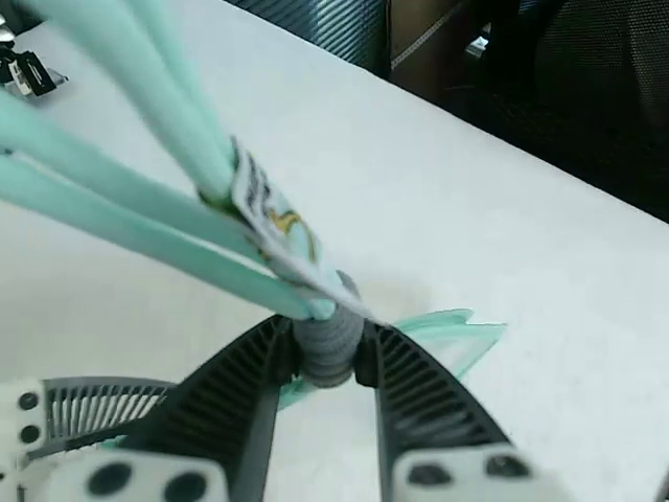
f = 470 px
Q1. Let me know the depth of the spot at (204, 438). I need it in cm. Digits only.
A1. 8.4

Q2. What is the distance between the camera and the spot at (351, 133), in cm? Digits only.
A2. 48.6

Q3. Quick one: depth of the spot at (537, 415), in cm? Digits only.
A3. 36.3

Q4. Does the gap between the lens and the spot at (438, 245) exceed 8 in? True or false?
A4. True.

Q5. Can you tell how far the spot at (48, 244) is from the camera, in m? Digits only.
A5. 0.416

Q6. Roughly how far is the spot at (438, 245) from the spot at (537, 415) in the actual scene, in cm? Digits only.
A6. 16.0

